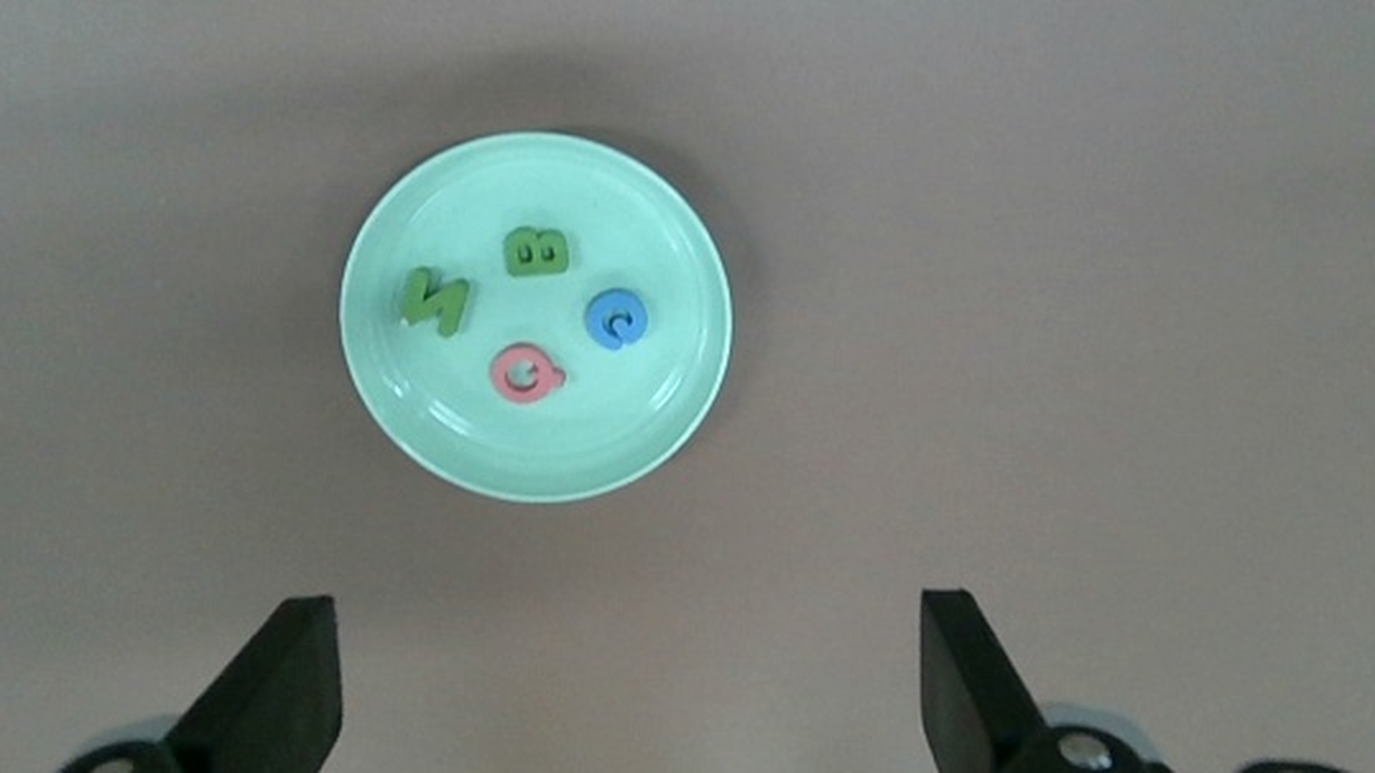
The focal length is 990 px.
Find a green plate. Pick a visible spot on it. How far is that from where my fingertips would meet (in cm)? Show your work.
Where the fingertips would meet: pixel (629, 611), depth ≈ 16.4 cm
Green plate: pixel (539, 312), depth ≈ 52.3 cm
Forward = object depth - fingertip depth = 52.3 - 16.4 = 35.9 cm
Right of the fingertips ≈ -7.1 cm
Down from the fingertips ≈ -2.8 cm
Distance = sqrt(forward^2 + right^2 + down^2) = sqrt(35.9^2 + (-7.1)^2 + (-2.8)^2) = 36.7 cm
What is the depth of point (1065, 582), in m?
0.58
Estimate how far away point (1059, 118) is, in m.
0.51
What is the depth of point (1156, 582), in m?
0.58
